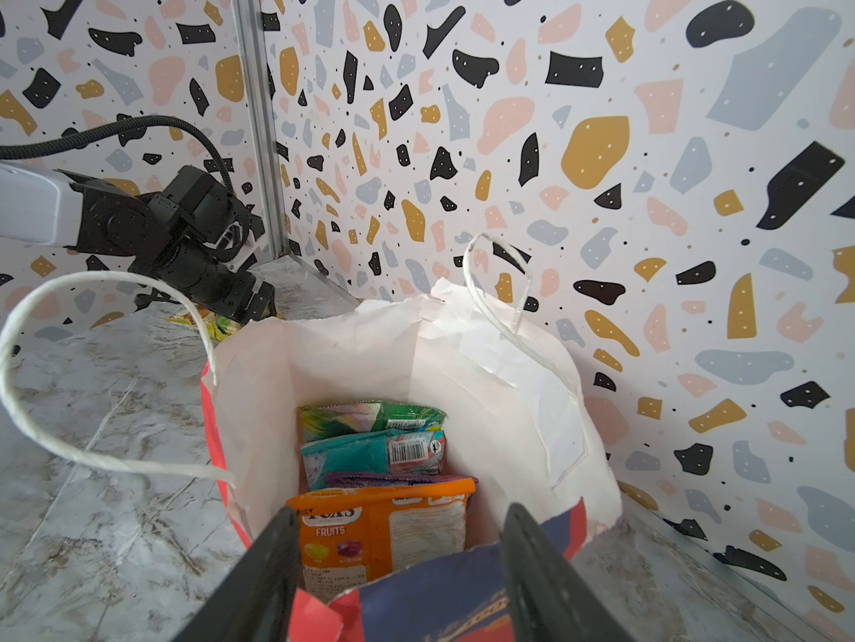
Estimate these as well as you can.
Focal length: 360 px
I'm trying to figure out which is closer to the gripper's fingertips, the orange packet located at (368, 531) or the teal packet located at (394, 451). Which is it?
=> orange packet
Is the green packet located at (326, 422) within a 11 cm straight-line reach from the fingertips of the gripper?
=> no
